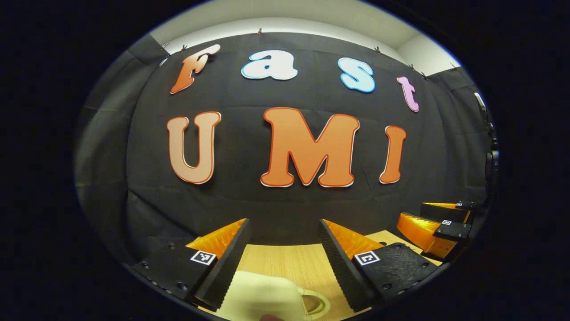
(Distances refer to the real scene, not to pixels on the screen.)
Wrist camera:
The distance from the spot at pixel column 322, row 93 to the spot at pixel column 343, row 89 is 114 millimetres.
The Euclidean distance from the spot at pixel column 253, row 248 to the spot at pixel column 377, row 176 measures 726 millimetres.
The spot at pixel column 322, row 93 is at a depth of 523 millimetres.
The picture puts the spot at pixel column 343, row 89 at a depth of 529 millimetres.
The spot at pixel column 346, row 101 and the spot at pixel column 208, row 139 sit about 610 millimetres from each other.
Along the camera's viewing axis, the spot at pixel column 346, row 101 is 537 millimetres out.
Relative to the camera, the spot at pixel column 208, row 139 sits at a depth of 496 millimetres.
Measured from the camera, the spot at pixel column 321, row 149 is 546 millimetres away.
